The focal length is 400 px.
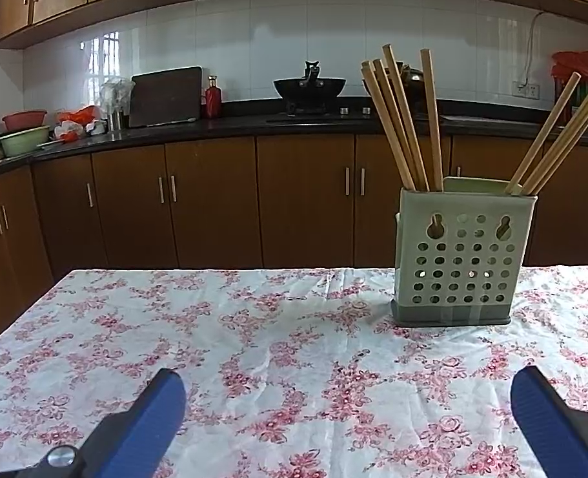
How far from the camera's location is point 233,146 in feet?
4.95

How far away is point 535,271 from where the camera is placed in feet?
1.57

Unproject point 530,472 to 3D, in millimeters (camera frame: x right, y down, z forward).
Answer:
(153, 156, 195)

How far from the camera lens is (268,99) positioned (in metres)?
1.98

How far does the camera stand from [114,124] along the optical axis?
1987 millimetres

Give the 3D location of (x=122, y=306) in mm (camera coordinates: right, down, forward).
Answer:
(-214, 79, 454)

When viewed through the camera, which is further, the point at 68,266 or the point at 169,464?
the point at 68,266

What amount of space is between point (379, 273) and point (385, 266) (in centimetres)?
113.9

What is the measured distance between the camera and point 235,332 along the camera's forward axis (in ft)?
1.29

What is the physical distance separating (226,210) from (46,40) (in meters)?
1.80

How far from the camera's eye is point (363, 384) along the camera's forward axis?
309mm

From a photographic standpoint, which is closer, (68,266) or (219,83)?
(68,266)

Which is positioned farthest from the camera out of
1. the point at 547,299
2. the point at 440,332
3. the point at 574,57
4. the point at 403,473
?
the point at 574,57

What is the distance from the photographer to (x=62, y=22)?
1.69 meters

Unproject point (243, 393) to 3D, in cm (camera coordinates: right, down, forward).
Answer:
(-4.4, 12.4, 30.5)

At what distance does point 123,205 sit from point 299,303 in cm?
142.2

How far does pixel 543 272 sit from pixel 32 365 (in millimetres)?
650

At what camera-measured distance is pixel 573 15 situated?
1556 mm

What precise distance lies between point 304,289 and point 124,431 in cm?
40.1

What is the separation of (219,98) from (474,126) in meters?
1.25

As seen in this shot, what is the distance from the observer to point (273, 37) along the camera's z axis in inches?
73.96

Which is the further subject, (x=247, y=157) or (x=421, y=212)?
(x=247, y=157)

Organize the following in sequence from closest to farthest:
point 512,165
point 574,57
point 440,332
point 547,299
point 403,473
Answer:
point 403,473 < point 440,332 < point 547,299 < point 512,165 < point 574,57
